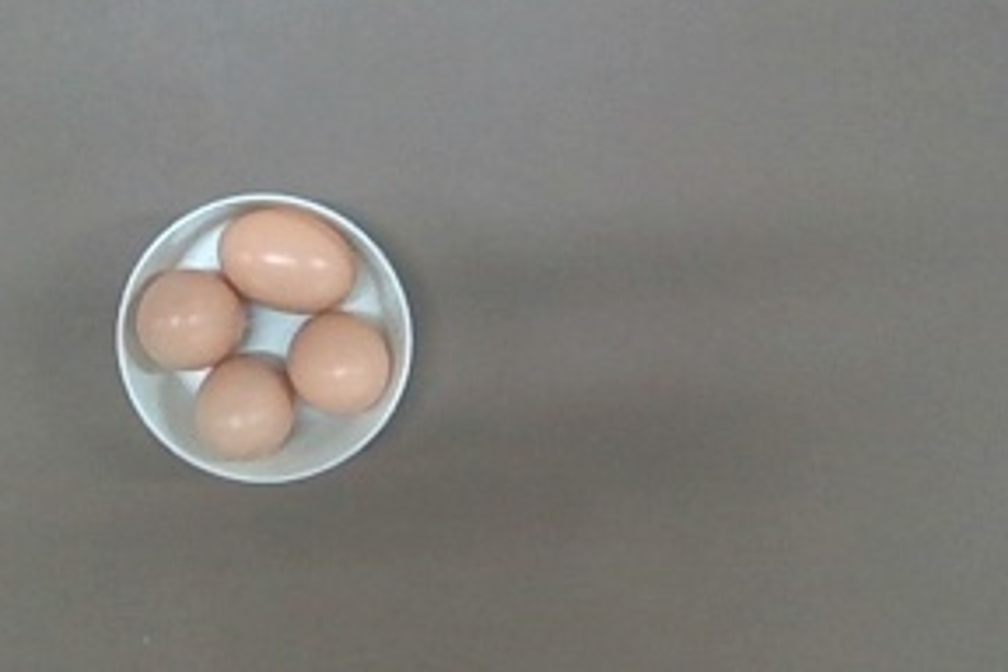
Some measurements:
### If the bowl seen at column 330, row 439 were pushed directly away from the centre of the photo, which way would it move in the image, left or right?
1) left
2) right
1) left

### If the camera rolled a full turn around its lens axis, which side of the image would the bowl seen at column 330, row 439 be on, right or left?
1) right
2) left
2) left

